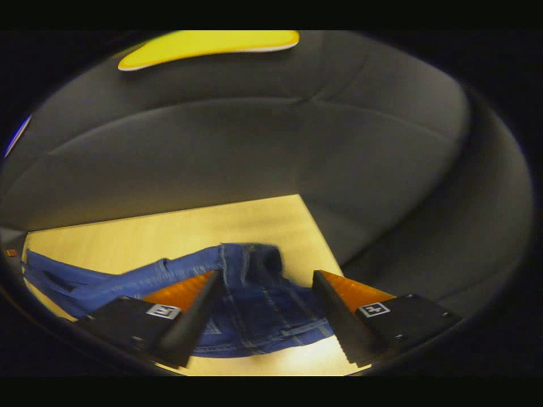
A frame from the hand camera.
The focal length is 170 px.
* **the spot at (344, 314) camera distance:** 68 mm
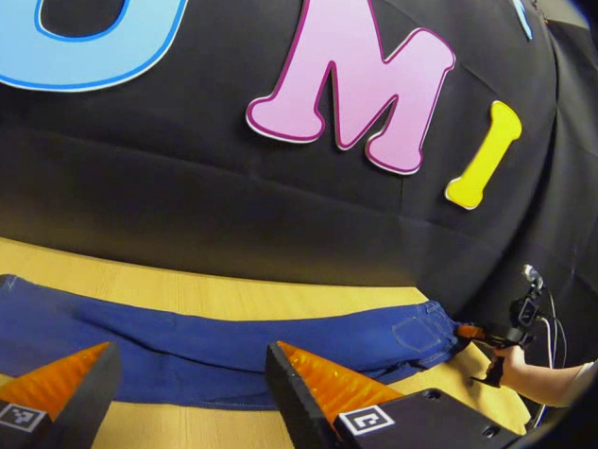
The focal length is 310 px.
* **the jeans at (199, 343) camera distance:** 416 mm
